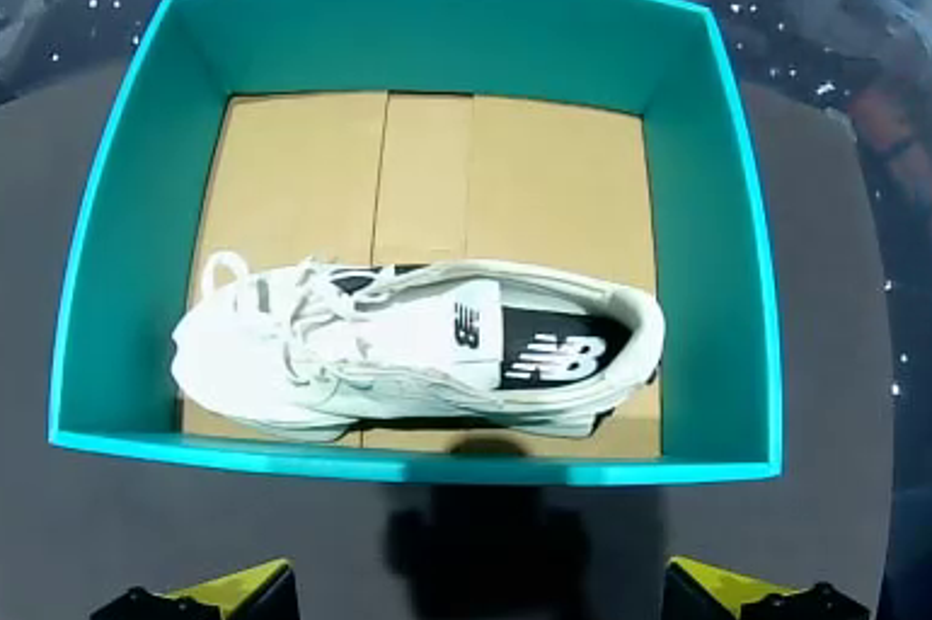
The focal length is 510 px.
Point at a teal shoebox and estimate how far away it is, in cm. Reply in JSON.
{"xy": [376, 27], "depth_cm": 28.8}
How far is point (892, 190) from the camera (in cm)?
41.7
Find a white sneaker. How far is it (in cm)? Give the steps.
Location: (311, 349)
Edge pixels: (415, 417), (420, 266)
Span in the image = √((420 − 415)² + (417 − 266)²) = 151 px
Real span ≈ 7.5 cm
Depth = focal length × real span ÷ span in the image = 510 × 7.5 ÷ 151 = 25.3 cm
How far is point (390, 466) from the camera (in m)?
0.206
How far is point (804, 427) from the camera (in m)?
0.373
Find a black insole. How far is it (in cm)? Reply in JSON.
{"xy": [548, 347], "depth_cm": 30.6}
